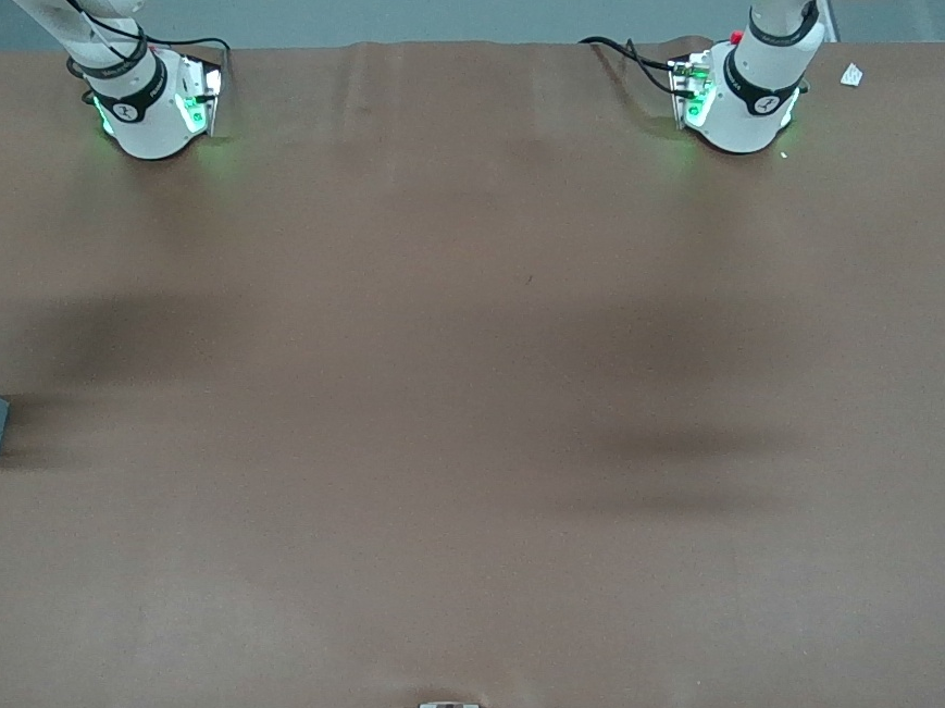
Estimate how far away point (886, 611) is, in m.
1.001
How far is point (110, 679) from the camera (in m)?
0.988
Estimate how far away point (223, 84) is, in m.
1.347
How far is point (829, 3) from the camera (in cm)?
103.1
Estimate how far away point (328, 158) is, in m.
1.288
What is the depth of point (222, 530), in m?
1.061
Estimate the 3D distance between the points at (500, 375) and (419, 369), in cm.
13.0
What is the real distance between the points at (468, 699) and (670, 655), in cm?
28.5
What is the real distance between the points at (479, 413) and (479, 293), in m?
0.210
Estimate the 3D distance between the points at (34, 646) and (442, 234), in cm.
87.4
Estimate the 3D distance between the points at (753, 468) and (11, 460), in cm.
112.9
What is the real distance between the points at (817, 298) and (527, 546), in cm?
63.3
